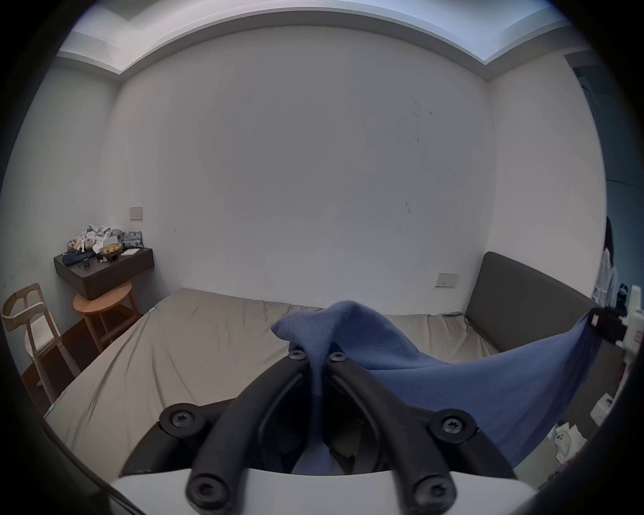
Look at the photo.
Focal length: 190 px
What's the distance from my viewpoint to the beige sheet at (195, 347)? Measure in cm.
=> 63.2 cm
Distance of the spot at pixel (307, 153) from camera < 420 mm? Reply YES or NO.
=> NO
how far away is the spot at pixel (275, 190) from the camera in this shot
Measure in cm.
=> 92.1 cm
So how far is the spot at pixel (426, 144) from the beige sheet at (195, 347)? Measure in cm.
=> 152.8 cm
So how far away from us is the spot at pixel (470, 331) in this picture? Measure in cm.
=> 91.6 cm
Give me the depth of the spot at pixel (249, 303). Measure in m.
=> 1.044 m
